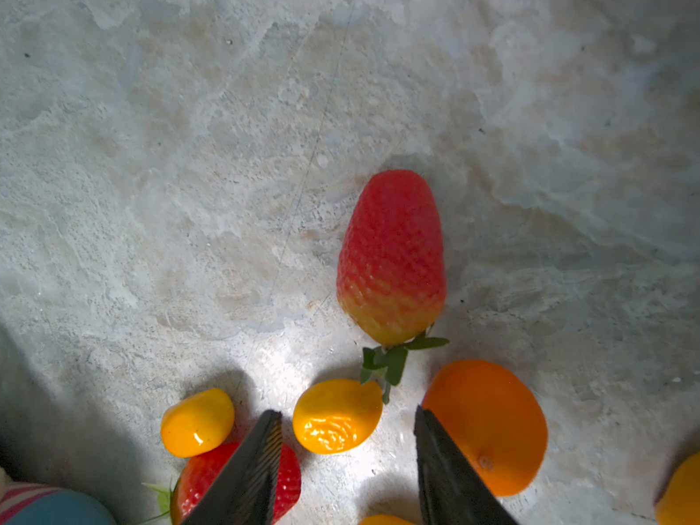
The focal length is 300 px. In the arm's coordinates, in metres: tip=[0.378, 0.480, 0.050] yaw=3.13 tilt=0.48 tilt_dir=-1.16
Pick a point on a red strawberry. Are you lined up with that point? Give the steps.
Red strawberry: at (205, 465)
Where the gripper would land: (354, 391)
Gap right in the picture ≈ -0.067 m
Gap up in the picture ≈ -0.036 m
Picture right, in the arm's axes = (cos(yaw), sin(yaw)) = (cos(3.13), sin(3.13)) = (-1.000, 0.012)
Picture up, in the arm's axes = (-sin(yaw), cos(yaw)) = (-0.012, -1.000)
Move = gap right × picture right + gap up × picture up = -0.067 × (-1.000, 0.012) + (-0.036) × (-0.012, -1.000) = (0.067, 0.035) m
Target = tip + move = (0.378, 0.480) + (0.067, 0.035) = (0.445, 0.515) m
Length of the move = √(0.067² + 0.035²) = 0.076 m
Lined up (within 0.02 m)? 0.076 ≥ 0.02, so no
